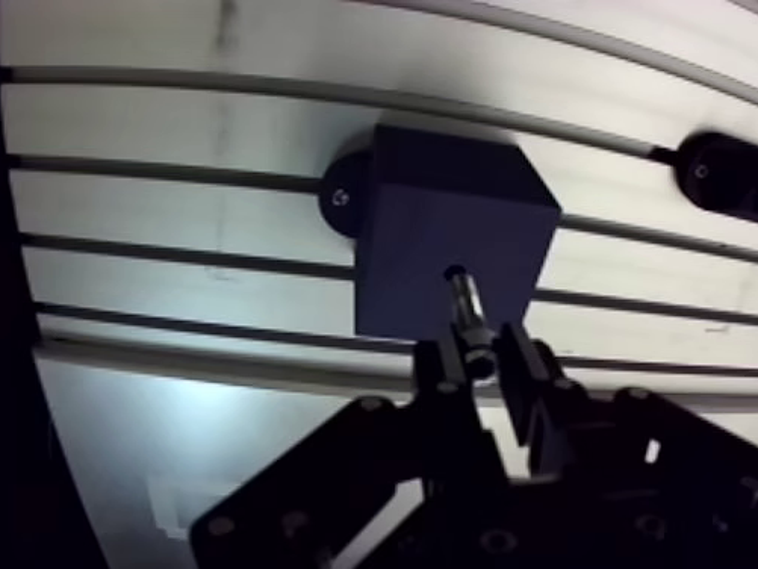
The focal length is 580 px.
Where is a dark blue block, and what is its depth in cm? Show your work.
Pixel: (463, 211)
Opposite edges: (362, 228), (545, 256)
Apparent size = sqrt((545 - 362)^2 + (256 - 228)^2) = 185 px
Actual size: about 7.7 cm
Depth = focal length * actual size / apparent size = 580 * 7.7 / 185 = 24.1 cm
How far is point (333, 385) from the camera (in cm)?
36.0
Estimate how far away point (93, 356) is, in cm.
34.0
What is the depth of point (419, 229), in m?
0.228
